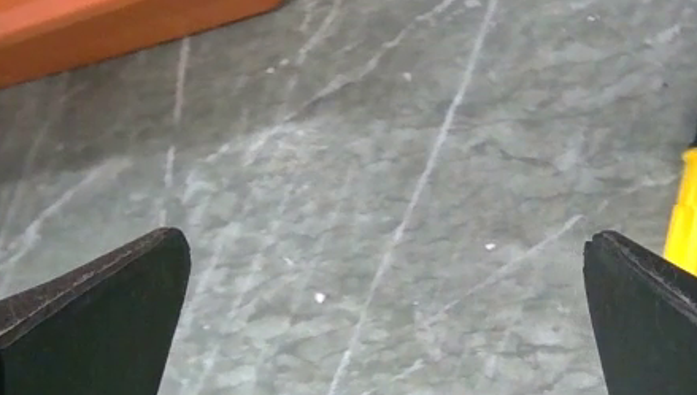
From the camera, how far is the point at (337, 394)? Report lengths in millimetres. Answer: 364 mm.
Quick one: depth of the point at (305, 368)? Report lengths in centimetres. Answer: 37.5 cm.
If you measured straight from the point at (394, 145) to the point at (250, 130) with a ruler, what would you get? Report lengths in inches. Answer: 3.9 in.
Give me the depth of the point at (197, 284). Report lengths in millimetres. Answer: 419 mm.
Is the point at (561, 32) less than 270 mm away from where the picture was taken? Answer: No.
